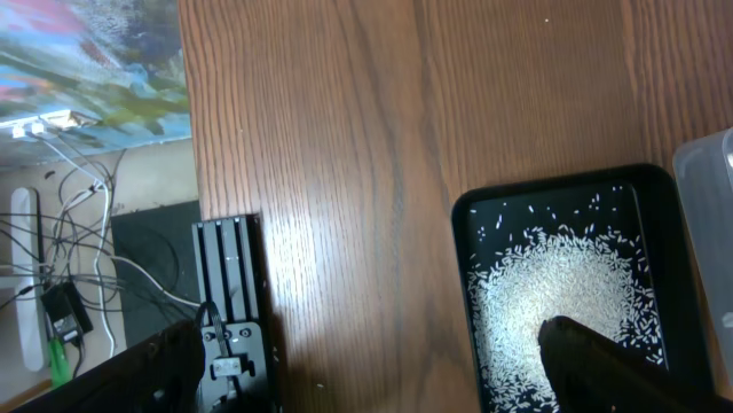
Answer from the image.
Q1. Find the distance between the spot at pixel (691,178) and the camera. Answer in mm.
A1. 329 mm

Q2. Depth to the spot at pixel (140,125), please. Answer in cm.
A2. 110.6 cm

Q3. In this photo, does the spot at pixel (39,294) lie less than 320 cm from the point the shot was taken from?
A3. Yes

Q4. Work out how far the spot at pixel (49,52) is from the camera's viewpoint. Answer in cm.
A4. 67.7 cm

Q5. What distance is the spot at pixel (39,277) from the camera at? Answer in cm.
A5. 132.9 cm

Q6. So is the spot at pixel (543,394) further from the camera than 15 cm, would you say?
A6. Yes

